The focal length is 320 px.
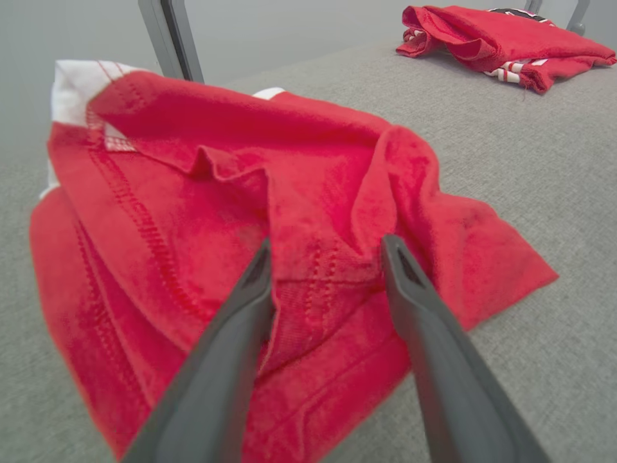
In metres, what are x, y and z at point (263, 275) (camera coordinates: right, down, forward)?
(-0.012, 0.012, 0.091)

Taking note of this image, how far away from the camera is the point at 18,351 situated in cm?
13.3

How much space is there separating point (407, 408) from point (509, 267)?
0.069 metres

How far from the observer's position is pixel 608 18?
0.758 meters

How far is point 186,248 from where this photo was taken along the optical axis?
117 mm

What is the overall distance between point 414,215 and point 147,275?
9.8 centimetres

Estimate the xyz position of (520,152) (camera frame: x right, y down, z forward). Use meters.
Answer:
(0.146, -0.055, 0.201)

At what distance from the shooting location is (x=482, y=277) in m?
0.117

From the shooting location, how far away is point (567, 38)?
0.999ft

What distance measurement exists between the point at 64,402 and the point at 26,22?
527mm

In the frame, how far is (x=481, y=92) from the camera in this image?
0.261 meters

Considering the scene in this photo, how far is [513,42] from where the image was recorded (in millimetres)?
284

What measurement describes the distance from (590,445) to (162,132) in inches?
8.16

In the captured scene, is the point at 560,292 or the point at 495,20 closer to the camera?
the point at 560,292

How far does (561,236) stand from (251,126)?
0.170 meters

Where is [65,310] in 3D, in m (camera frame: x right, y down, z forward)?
(-0.075, 0.025, 0.104)

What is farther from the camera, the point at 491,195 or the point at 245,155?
the point at 491,195

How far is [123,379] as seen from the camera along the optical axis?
3.99 inches

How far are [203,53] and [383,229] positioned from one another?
576 millimetres

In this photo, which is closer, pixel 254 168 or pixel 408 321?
pixel 408 321

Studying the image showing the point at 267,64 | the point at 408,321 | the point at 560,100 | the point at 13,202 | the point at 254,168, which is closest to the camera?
the point at 408,321

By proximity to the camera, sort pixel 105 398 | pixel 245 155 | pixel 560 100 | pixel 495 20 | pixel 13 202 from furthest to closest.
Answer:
pixel 495 20 > pixel 560 100 > pixel 13 202 > pixel 245 155 > pixel 105 398

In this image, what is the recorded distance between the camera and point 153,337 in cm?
10.4
